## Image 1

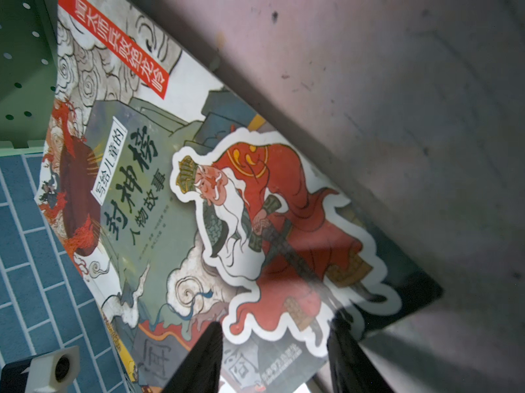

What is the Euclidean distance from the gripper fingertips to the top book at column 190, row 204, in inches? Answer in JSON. {"result_in": 2.7}
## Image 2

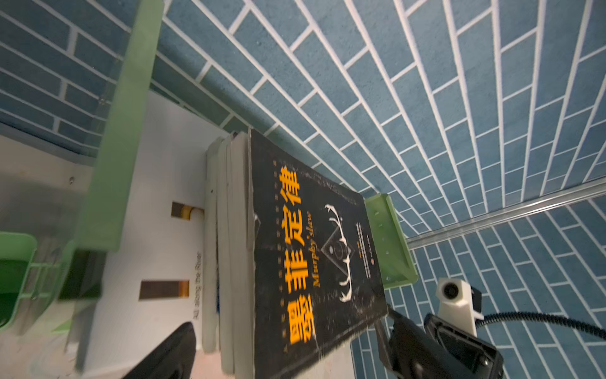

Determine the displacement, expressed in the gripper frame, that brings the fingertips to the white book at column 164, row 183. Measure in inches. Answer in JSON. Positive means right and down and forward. {"right_in": -3.6, "down_in": -1.3, "forward_in": 3.2}
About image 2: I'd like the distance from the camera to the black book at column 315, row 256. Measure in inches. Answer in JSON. {"result_in": 7.2}
